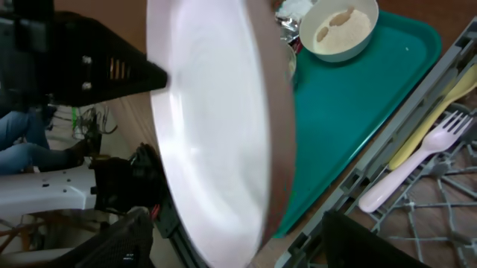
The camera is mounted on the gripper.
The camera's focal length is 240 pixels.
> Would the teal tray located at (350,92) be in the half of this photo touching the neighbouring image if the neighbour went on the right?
yes
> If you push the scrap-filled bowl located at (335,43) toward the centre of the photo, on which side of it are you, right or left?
right
